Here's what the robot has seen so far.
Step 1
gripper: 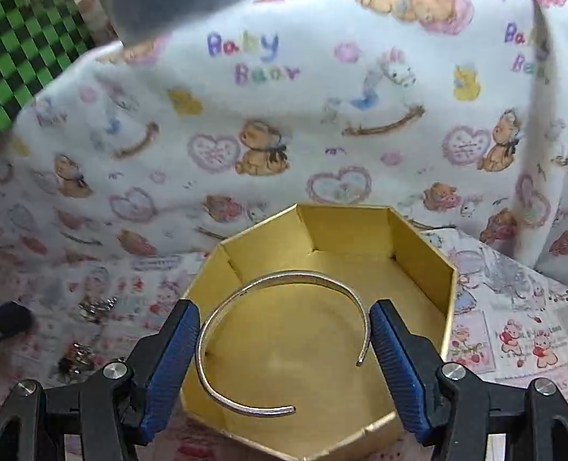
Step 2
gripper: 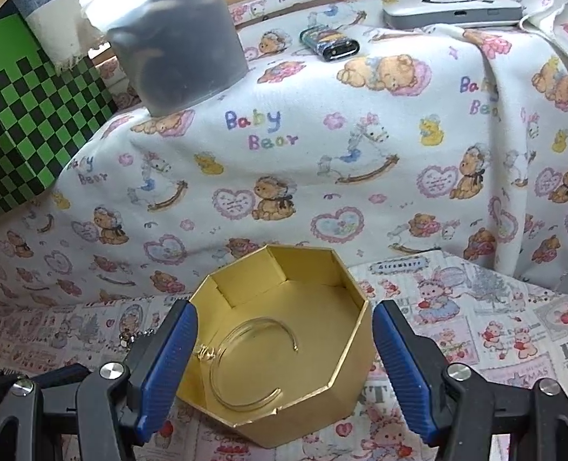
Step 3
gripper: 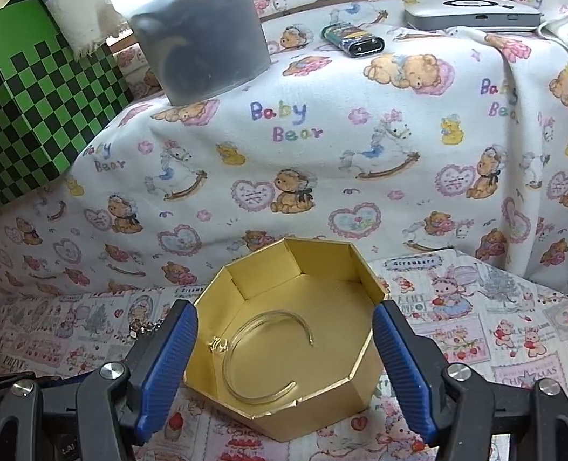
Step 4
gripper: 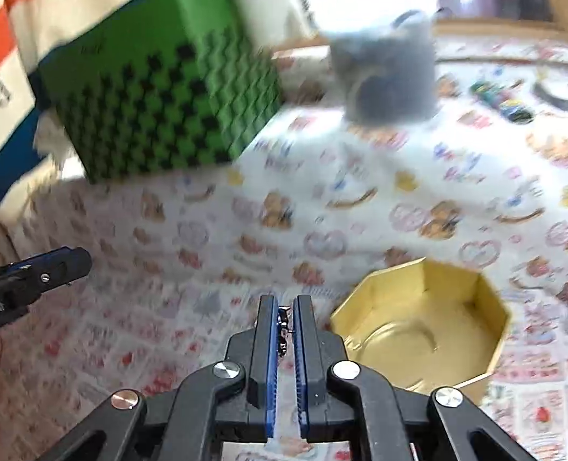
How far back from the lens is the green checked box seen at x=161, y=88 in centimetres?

20.3 cm.

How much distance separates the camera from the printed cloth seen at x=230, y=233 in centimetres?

30.5 cm.

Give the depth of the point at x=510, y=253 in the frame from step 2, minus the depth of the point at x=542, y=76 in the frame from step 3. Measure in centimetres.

6.5 cm.

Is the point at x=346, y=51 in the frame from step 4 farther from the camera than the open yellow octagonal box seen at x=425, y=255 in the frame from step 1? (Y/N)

Y.

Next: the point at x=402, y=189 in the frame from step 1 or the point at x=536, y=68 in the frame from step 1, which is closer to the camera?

The point at x=536, y=68 in the frame from step 1.

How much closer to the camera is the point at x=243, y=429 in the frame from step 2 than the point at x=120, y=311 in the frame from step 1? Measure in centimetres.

7.3 cm.

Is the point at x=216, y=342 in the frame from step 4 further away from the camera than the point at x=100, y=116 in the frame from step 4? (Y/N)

Y.

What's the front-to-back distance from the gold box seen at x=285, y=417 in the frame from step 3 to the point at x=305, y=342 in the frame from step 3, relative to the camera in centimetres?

6.5 cm.

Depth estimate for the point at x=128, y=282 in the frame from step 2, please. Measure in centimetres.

28.2 cm.

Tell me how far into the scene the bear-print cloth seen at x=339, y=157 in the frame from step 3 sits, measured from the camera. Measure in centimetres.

18.5 cm.

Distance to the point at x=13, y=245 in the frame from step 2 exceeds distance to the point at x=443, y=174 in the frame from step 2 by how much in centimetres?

7.1 cm.

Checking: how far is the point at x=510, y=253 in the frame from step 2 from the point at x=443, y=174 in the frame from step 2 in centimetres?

8.1 cm.

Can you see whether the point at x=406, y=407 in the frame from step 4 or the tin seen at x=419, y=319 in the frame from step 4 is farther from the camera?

The tin seen at x=419, y=319 in the frame from step 4.

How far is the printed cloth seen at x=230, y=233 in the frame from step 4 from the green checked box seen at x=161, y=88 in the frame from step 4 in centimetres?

14.9 cm.

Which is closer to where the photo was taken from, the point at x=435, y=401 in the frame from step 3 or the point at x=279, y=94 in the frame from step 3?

The point at x=435, y=401 in the frame from step 3.

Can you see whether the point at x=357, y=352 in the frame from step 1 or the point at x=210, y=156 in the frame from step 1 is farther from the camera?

The point at x=210, y=156 in the frame from step 1.

